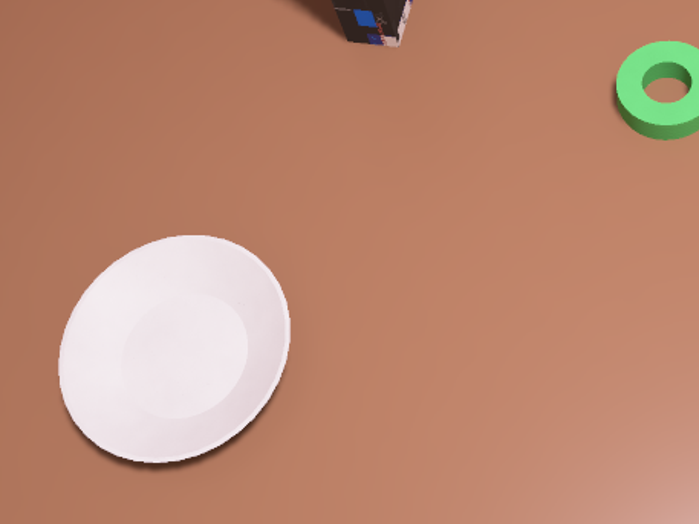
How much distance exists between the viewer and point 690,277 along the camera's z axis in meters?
0.719

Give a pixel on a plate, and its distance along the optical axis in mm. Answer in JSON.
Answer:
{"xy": [175, 349], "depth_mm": 775}

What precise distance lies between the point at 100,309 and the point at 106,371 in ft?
0.137

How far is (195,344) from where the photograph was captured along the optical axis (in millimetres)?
773

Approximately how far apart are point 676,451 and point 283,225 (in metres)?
0.296

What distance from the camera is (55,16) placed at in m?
0.926

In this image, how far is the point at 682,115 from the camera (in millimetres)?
745

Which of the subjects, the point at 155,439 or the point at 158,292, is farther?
the point at 158,292

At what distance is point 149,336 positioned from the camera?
784 mm

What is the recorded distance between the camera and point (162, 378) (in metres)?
0.769

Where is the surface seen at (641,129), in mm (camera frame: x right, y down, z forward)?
(190, -87, 760)

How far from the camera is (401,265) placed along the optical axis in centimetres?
76.8

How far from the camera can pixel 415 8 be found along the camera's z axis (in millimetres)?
852

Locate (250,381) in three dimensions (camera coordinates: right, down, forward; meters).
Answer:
(-0.062, 0.075, 0.748)

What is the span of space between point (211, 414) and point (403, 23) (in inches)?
12.10

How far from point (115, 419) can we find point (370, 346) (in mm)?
166
